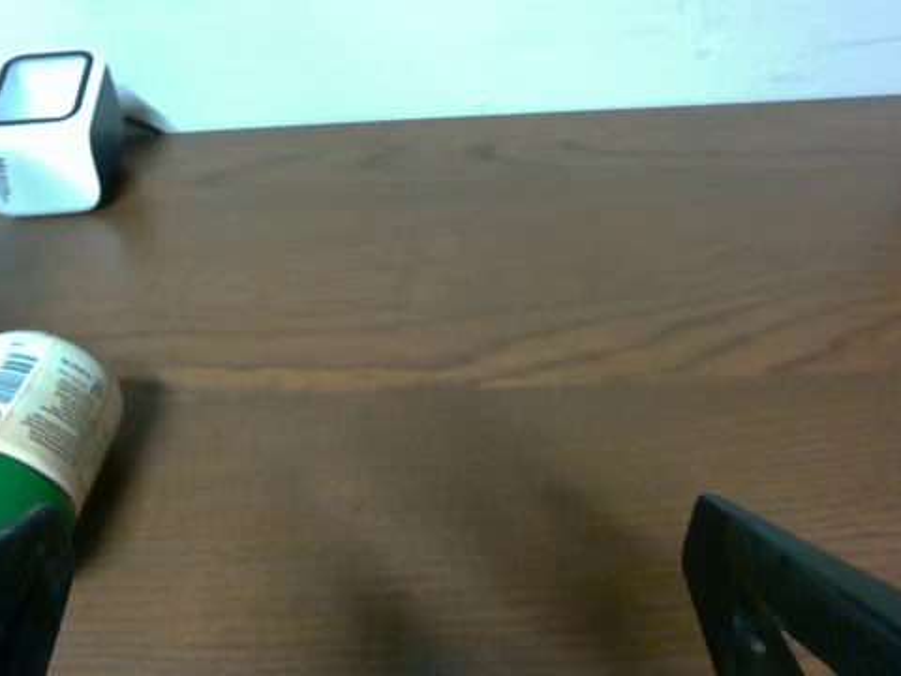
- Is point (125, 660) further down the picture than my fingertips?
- Yes.
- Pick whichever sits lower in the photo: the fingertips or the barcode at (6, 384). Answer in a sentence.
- In the photo, the fingertips appear lower than the barcode at (6, 384).
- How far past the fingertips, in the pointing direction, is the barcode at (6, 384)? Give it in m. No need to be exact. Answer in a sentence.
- Counting only the direction the gripper points, the barcode at (6, 384) is ahead of the jaw tips by 0.12 meters.
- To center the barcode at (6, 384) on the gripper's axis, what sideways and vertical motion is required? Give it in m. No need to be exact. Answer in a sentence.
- To center the barcode at (6, 384) on the tool axis, the gripper moves 0.13 meters left and 0.04 meters down.
